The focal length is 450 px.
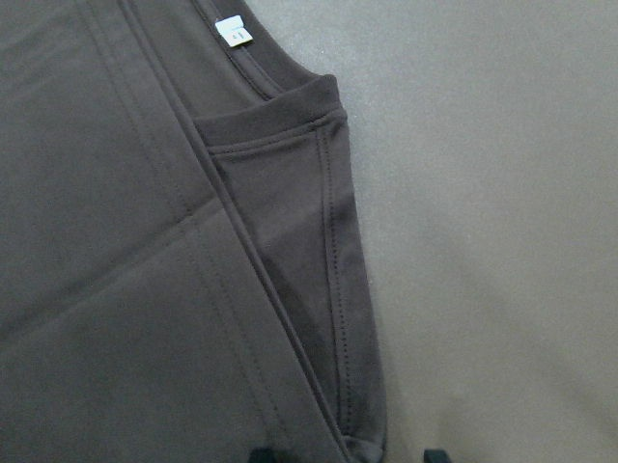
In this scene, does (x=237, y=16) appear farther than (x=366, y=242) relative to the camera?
Yes

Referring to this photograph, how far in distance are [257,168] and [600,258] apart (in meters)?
0.143

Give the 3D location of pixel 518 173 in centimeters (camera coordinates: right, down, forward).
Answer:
(8.6, -2.4, 18.5)

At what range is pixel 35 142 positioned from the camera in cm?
21.7

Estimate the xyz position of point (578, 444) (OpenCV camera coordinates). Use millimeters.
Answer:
(90, 72, 150)

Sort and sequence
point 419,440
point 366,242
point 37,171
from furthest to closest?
point 37,171, point 366,242, point 419,440

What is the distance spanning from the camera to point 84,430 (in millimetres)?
169

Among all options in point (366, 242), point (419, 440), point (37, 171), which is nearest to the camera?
point (419, 440)

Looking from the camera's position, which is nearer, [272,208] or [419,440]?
[419,440]

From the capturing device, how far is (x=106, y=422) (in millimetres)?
169

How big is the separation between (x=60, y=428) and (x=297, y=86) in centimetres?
17.4

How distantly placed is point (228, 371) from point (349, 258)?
6.4 cm

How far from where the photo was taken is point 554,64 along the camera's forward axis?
0.661 ft

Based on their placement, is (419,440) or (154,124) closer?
(419,440)

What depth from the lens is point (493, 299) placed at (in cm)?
16.9

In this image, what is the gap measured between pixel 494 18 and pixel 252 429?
21.2cm

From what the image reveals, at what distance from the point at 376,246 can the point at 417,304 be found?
0.028 m

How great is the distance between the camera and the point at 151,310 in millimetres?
182

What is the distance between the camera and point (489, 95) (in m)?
0.199

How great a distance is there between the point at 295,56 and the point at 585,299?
164 millimetres

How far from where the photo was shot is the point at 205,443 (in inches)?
6.39

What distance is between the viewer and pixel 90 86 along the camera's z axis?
0.738 feet

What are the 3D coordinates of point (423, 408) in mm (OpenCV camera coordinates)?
(40, 63, 159)
